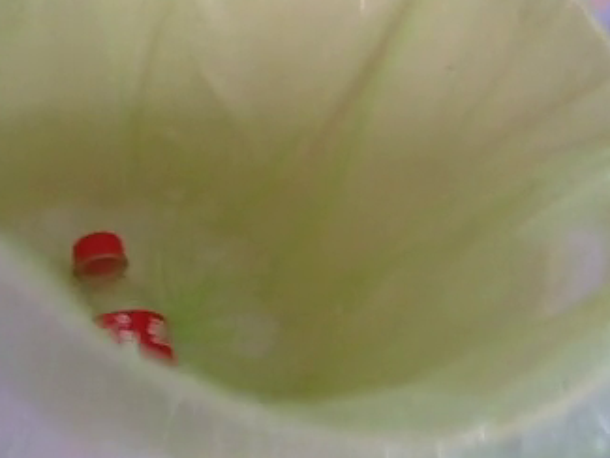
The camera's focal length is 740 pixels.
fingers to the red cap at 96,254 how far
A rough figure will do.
31 centimeters

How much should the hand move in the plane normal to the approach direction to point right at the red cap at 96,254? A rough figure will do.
11 centimeters to the left and 15 centimeters down

